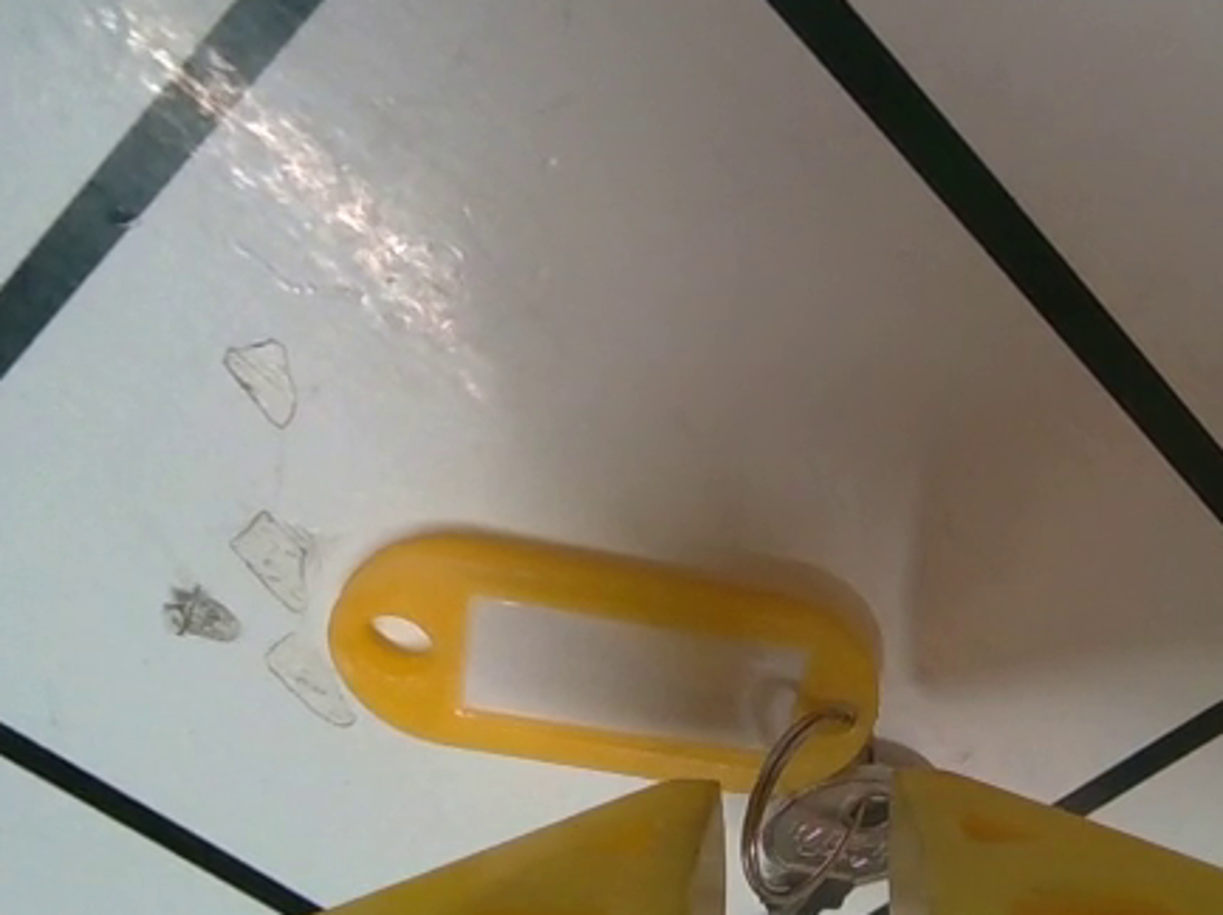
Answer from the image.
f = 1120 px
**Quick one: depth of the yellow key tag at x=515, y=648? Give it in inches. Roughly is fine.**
I'd say 4 in.

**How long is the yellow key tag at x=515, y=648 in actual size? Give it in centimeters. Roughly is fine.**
I'd put the yellow key tag at x=515, y=648 at 5 cm.

